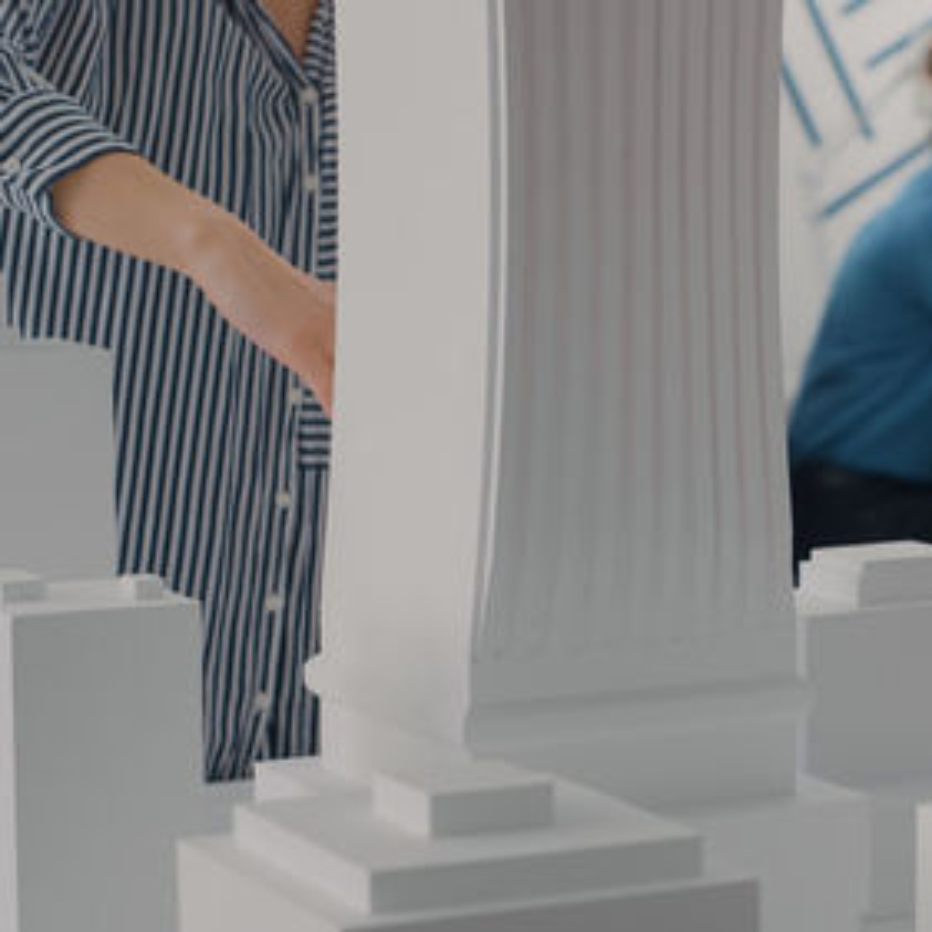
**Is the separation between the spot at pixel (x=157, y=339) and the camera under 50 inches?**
no

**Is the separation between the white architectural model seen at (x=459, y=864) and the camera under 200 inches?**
yes

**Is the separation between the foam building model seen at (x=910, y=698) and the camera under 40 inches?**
no

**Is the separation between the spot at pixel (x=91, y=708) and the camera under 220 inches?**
yes

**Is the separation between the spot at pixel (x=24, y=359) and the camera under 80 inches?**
no

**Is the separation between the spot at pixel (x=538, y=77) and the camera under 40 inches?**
no

